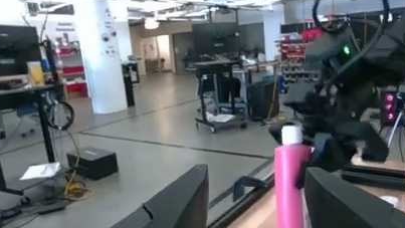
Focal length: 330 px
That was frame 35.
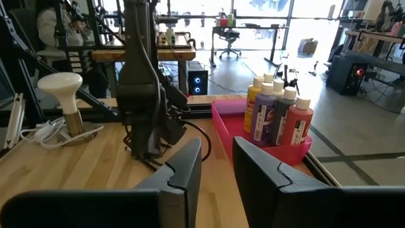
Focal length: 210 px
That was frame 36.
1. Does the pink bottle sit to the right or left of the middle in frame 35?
Right.
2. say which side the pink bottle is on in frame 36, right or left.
Right.
